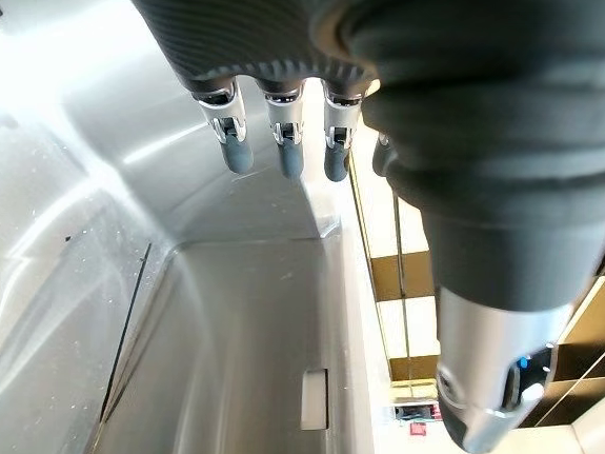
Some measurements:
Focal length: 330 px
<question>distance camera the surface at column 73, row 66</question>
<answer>around 29.4 cm</answer>
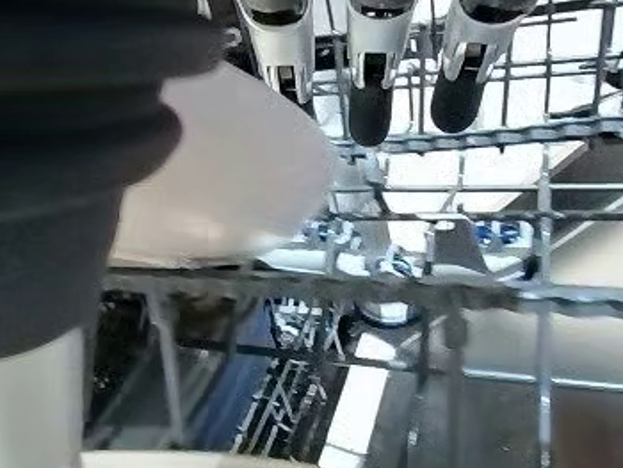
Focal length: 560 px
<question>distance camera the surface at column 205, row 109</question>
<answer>around 12.4 cm</answer>
